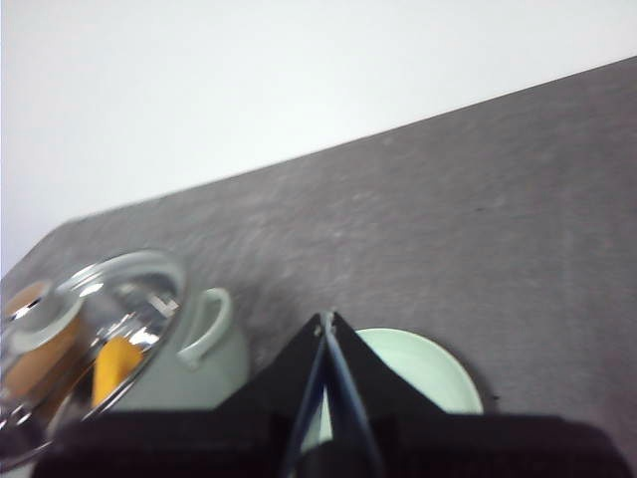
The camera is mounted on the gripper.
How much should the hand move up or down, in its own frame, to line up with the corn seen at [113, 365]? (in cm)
down 20.6 centimeters

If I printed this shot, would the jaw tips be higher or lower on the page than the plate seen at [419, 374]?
higher

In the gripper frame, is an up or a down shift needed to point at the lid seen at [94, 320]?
down

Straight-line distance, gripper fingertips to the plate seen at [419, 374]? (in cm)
28.6 centimeters

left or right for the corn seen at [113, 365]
left

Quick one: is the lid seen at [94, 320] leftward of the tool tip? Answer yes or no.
yes

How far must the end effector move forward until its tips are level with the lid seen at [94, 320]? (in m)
0.307 meters

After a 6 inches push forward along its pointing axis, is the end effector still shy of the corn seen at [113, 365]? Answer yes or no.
yes

